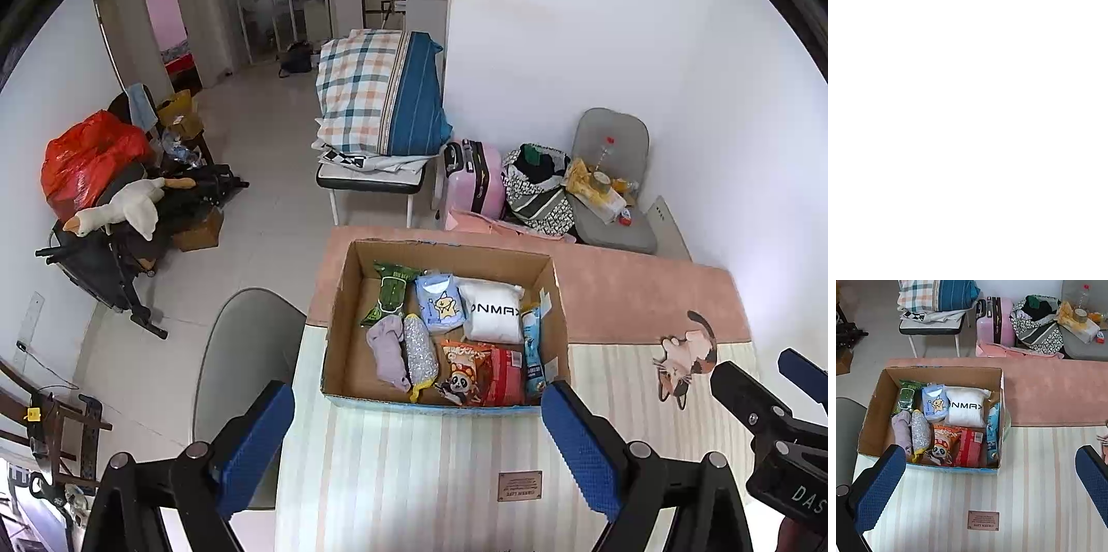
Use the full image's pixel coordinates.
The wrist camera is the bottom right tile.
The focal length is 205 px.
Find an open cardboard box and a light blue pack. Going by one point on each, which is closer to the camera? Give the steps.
Open cardboard box: at (871, 415), depth ≈ 46.1 cm
Light blue pack: at (933, 402), depth ≈ 54.9 cm
Compare the depths: 46.1 < 54.9
Answer: open cardboard box
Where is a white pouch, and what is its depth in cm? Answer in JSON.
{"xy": [966, 406], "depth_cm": 50.5}
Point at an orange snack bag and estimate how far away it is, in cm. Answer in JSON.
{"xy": [941, 445], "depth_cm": 47.0}
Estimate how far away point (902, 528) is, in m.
0.388
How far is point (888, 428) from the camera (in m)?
0.531
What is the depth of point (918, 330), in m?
1.217
